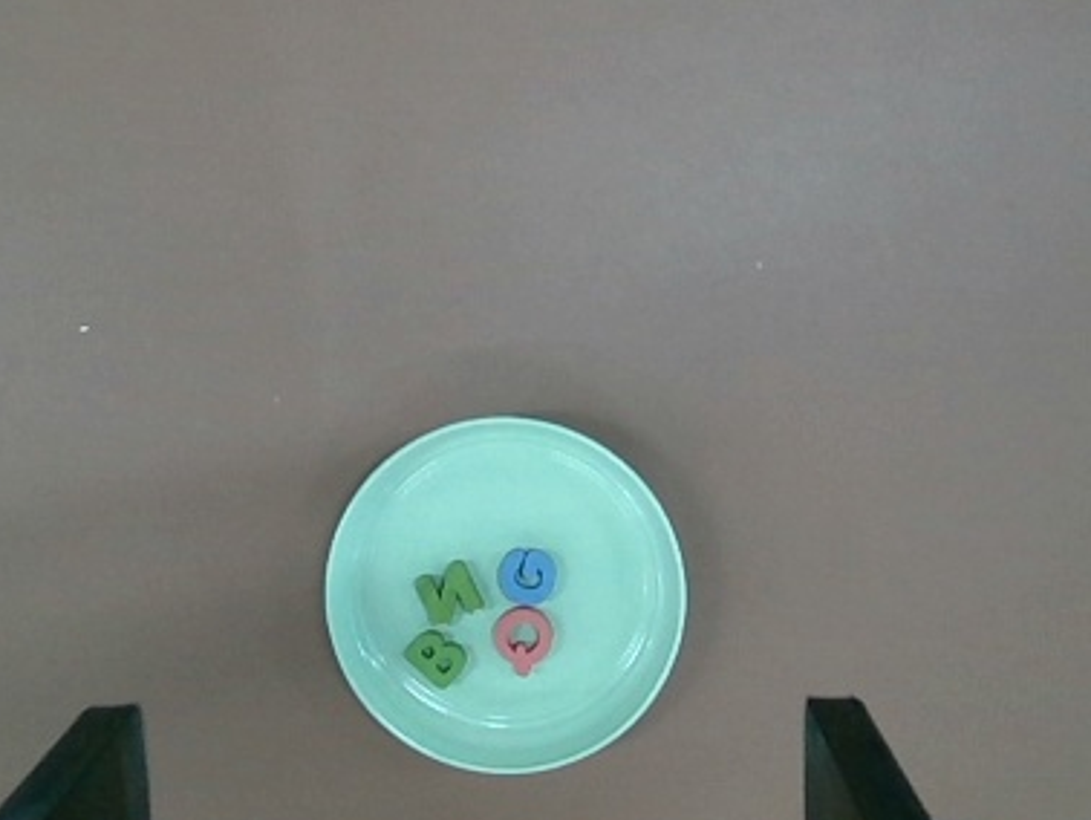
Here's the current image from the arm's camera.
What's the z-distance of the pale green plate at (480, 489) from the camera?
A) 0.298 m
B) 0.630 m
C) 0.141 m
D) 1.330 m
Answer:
B) 0.630 m
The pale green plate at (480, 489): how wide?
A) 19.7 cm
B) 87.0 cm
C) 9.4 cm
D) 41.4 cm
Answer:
A) 19.7 cm
